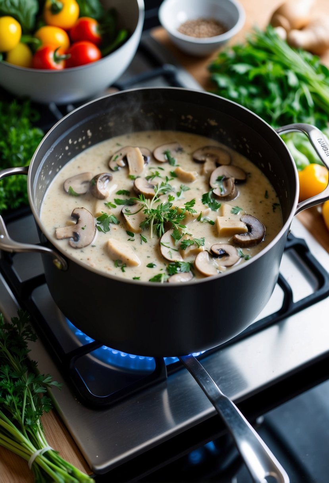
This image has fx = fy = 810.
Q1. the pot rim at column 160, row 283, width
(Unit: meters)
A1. 0.225 m.

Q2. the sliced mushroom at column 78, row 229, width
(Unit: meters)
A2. 0.035 m.

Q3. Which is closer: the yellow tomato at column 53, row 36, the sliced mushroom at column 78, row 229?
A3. The sliced mushroom.

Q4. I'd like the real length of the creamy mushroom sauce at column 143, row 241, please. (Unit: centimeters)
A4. 24.2 cm.

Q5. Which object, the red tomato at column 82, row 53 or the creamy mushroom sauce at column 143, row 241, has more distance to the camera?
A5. The red tomato.

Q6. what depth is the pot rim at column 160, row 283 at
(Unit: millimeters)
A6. 653 mm.

